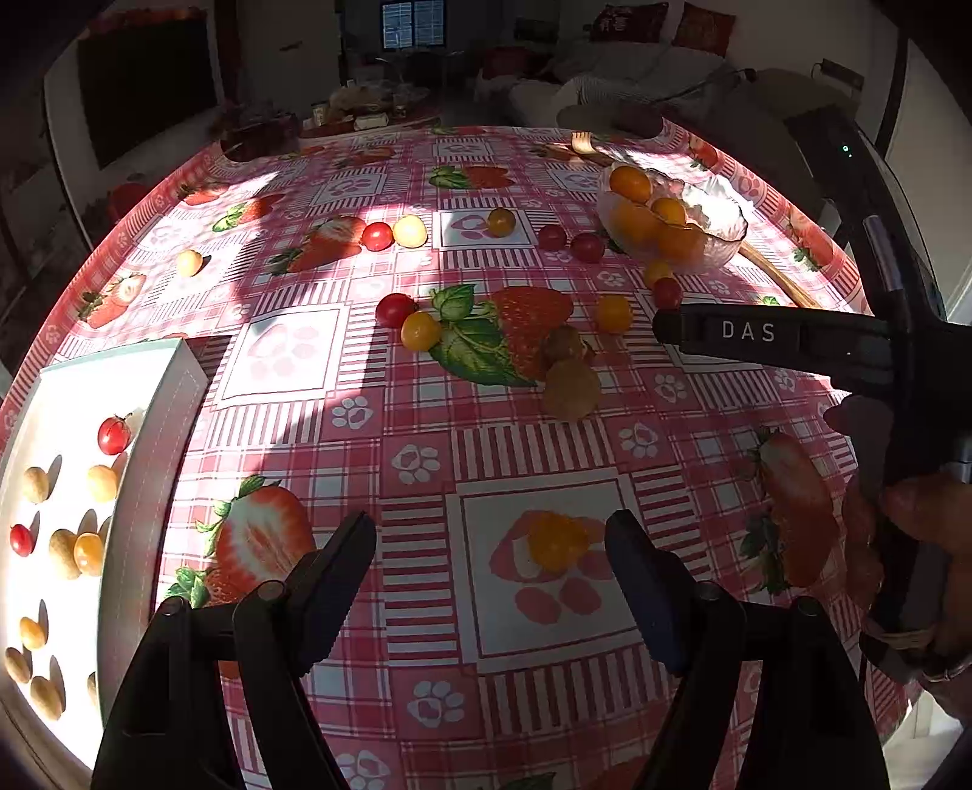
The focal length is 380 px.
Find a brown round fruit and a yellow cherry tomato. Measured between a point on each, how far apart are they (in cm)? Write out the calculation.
Brown round fruit: pixel (571, 393), depth ≈ 14.9 cm
Yellow cherry tomato: pixel (420, 330), depth ≈ 17.2 cm
Gap across the image ≈ 7.3 cm
Depth gap = 17.2 - 14.9 = 2.3 cm
Distance = sqrt(gap across the image^2 + depth gap^2) = sqrt(7.3^2 + 2.3^2) = 7.7 cm
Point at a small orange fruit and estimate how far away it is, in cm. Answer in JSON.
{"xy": [629, 182], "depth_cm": 23.4}
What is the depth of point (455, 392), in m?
0.169
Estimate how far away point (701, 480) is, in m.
0.147
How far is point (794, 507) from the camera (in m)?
0.137
